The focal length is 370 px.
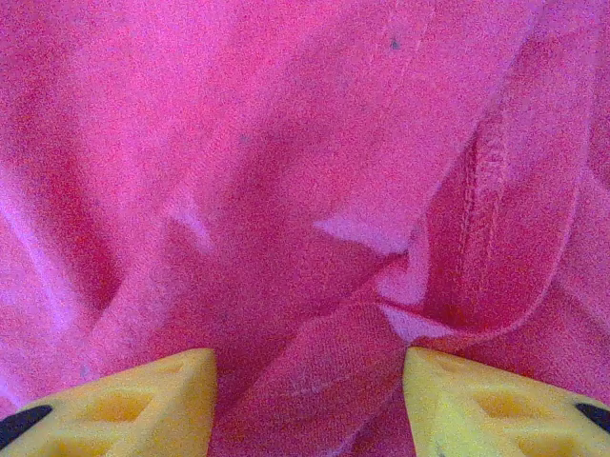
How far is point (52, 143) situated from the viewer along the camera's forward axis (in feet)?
0.316

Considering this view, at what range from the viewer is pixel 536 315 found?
84mm

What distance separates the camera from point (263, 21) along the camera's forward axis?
0.084 m

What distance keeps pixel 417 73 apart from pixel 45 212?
98 millimetres

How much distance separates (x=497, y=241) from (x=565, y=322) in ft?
0.081

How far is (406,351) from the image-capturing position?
0.089 m

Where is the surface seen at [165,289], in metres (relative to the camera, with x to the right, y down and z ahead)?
(-0.036, 0.016, 0.092)

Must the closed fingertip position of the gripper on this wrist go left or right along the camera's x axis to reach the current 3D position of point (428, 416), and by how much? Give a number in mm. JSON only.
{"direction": "right", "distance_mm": 24}

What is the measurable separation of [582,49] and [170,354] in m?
0.116

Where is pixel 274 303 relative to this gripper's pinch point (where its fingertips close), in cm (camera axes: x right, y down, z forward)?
(-0.9, -1.6, 0.0)

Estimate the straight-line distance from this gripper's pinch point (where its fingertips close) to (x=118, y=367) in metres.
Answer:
0.050

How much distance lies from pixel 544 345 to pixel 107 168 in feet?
0.381

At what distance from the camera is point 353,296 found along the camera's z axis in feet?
0.296

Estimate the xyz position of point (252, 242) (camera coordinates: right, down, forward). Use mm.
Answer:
(-14, 4, 91)

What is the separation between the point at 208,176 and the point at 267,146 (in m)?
0.016

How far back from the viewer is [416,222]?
3.25 inches

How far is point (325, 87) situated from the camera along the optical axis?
0.270ft

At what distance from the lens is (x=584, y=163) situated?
76 mm

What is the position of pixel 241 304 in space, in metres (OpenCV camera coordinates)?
(-0.017, 0.020, 0.094)

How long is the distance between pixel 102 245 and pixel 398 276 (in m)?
0.077

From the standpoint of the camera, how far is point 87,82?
95mm
